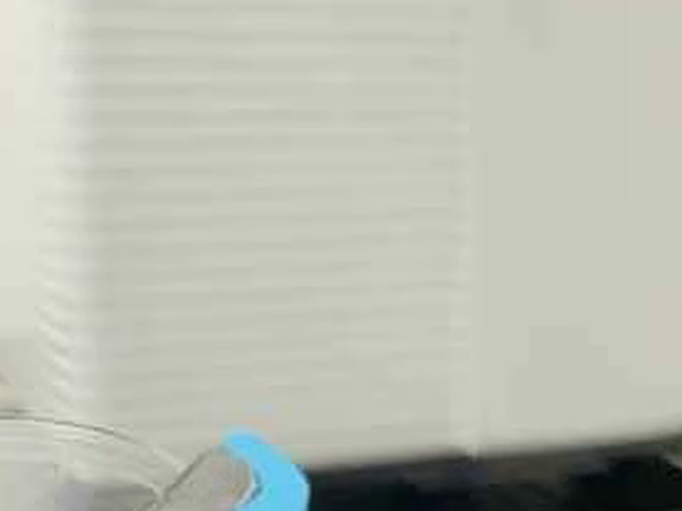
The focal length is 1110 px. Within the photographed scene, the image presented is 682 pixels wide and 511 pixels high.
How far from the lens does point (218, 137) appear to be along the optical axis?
324 mm

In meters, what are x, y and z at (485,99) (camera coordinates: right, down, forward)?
(0.043, -0.046, 0.344)

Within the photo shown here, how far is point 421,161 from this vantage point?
341 mm

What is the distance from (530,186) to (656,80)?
50 mm

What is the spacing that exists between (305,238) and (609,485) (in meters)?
0.174

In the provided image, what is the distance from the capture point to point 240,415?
13.14 inches

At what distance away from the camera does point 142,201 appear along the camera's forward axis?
32.0cm

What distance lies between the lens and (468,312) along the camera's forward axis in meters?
0.350

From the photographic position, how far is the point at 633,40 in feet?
1.161

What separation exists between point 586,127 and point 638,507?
15.7 cm

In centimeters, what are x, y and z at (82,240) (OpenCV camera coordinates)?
(-7.4, -0.4, 31.6)

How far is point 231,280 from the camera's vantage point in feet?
1.080

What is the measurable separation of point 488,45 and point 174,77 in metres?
0.094

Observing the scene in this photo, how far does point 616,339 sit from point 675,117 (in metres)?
0.071

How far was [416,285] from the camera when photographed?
34.5 cm

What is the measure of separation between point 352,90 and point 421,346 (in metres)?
0.081

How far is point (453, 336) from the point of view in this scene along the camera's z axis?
35.0 cm

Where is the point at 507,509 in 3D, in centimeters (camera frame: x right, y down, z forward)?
(6.2, 9.5, 41.6)
